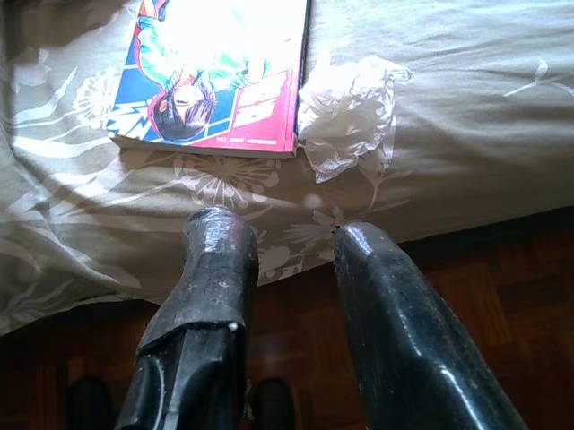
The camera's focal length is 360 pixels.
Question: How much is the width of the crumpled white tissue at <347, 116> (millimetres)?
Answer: 74 millimetres.

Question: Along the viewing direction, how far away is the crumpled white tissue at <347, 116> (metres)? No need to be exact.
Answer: 0.29 metres.

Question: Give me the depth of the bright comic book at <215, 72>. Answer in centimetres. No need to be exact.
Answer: 30 centimetres.

